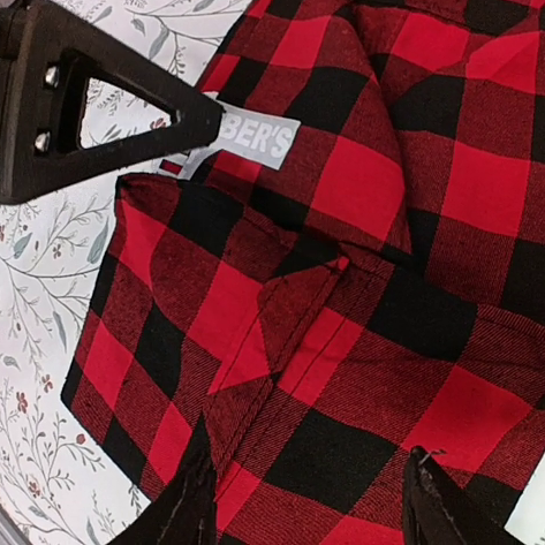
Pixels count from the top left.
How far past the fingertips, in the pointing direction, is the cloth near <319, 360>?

6.3 cm.

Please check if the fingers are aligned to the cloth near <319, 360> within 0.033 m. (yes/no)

yes

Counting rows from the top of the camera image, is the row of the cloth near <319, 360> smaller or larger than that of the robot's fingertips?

Smaller.

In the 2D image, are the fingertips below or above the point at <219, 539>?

Above.

